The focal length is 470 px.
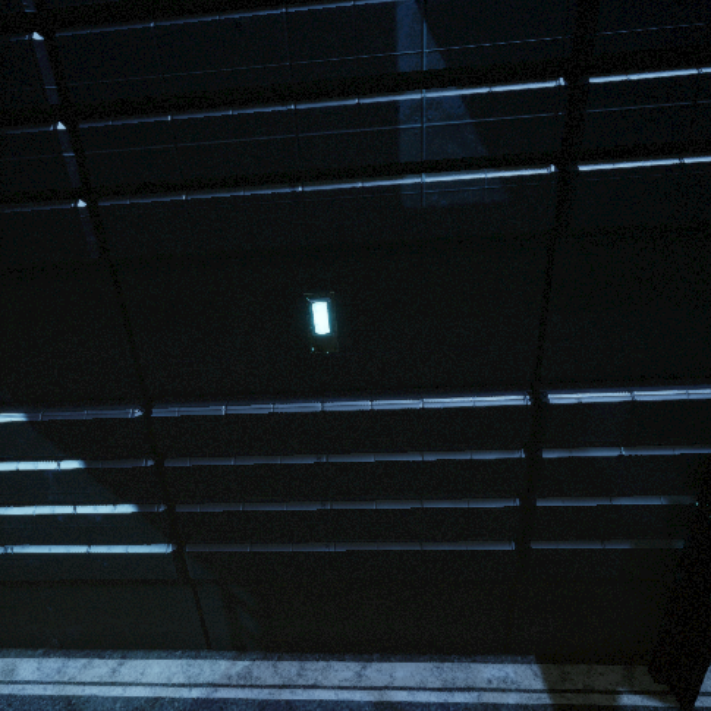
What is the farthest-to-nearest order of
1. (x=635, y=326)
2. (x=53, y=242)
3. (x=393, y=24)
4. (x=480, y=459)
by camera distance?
(x=480, y=459)
(x=635, y=326)
(x=53, y=242)
(x=393, y=24)

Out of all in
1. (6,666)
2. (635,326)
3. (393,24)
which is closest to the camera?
(393,24)

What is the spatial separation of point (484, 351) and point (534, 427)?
5.19 ft

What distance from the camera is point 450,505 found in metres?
7.85

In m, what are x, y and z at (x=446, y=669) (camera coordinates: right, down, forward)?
(1.74, 6.10, 9.41)

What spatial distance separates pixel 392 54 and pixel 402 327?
3.36 meters

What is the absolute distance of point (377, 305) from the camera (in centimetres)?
664

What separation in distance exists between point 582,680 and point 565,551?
302cm

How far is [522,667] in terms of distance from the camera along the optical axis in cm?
941

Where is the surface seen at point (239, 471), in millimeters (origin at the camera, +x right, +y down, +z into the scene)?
(-1902, 1885, 7582)

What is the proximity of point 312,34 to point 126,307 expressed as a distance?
14.2 ft

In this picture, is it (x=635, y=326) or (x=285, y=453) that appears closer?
(x=635, y=326)

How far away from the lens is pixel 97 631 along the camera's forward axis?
9552 millimetres

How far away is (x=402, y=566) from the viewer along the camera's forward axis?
8.39 meters

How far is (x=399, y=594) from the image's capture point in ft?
29.5

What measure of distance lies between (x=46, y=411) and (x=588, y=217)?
8.38 m

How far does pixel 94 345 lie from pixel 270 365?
2700mm

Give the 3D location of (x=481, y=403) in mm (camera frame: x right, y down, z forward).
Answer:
(1838, 709, 7063)

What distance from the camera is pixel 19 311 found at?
6676mm

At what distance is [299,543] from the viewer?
8323 mm

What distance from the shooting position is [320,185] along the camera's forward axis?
5.81m

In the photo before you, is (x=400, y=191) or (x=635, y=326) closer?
(x=400, y=191)

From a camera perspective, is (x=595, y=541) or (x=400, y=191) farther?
(x=595, y=541)
